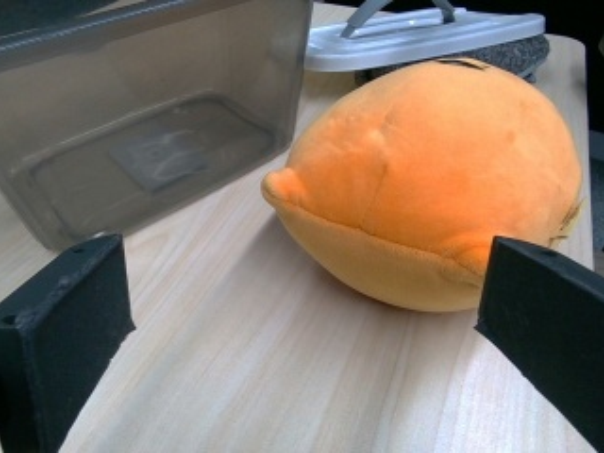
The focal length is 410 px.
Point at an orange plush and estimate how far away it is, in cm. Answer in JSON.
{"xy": [433, 165], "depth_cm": 15.3}
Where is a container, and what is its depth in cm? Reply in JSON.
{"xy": [116, 102], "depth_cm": 19.9}
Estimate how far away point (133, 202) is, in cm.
24.6
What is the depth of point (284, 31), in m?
0.239
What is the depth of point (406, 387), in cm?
18.4
